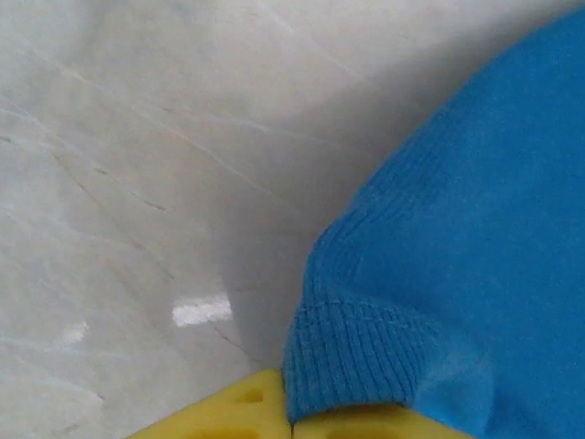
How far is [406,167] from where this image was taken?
141mm

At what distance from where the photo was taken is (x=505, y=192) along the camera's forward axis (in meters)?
0.158

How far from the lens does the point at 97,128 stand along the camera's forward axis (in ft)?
0.398

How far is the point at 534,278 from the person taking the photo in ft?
0.580

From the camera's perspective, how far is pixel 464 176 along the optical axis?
147 mm

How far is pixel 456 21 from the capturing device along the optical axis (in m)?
0.135

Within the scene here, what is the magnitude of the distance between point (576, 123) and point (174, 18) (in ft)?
0.410

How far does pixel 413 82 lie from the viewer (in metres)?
0.138

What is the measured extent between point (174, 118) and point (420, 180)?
0.228ft

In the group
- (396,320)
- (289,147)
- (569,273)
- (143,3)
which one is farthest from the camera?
(569,273)

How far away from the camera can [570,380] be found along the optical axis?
0.201m

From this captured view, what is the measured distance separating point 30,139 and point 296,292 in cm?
8.4

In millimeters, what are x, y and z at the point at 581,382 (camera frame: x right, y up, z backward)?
(117, -66, -203)

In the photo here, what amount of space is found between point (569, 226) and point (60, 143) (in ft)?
0.530

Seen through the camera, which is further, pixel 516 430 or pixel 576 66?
pixel 516 430

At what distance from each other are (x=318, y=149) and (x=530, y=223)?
0.264ft

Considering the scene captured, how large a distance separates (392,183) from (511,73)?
0.047 m

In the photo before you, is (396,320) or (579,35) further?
(579,35)

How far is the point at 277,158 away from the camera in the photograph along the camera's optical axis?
0.447ft

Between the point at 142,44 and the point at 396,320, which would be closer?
the point at 396,320

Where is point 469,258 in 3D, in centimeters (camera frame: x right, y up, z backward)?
(5.8, -1.3, -16.3)

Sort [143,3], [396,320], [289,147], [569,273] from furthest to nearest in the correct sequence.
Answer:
[569,273], [289,147], [143,3], [396,320]

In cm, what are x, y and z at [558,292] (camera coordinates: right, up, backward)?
(9.7, -2.7, -18.3)
